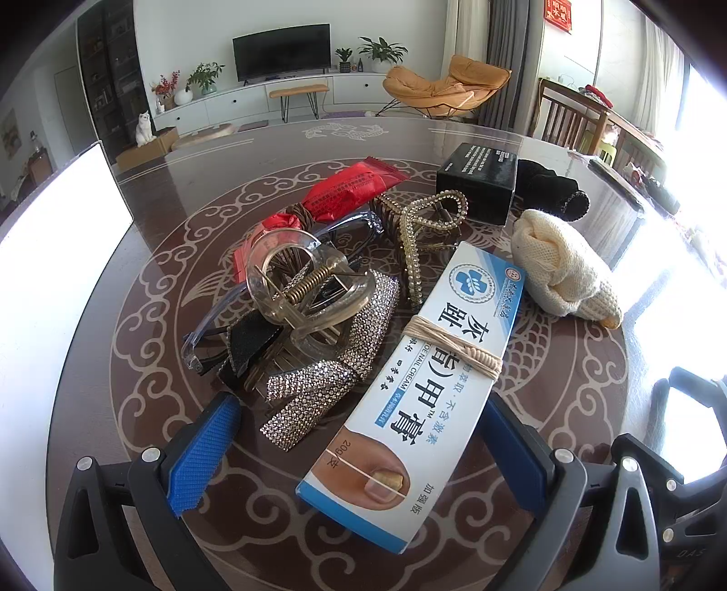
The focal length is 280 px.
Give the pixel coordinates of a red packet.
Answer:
(350, 191)

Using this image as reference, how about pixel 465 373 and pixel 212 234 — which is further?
pixel 212 234

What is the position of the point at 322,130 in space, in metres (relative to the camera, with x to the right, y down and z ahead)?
(-0.046, -0.256, 0.324)

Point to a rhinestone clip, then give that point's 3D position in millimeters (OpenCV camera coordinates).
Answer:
(336, 363), at (-7, 17, 98)

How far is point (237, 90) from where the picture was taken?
1.713m

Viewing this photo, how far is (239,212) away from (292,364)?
0.151 metres

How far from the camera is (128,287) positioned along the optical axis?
156 millimetres

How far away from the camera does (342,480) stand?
7.6cm

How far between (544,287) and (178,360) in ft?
0.627

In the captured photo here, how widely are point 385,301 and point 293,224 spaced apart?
72 mm

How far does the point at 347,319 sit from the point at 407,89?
1911mm

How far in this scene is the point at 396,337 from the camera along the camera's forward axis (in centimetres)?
12.8

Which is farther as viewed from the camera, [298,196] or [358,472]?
[298,196]

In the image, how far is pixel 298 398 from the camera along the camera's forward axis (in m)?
0.094

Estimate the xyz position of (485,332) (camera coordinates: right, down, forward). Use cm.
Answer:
(5.3, 0.7, 10.6)

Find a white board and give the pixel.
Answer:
(49,254)

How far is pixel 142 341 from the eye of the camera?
0.130m

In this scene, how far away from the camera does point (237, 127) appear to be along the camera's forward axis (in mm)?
1950

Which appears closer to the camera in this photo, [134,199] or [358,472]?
[358,472]

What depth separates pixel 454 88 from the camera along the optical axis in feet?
3.781
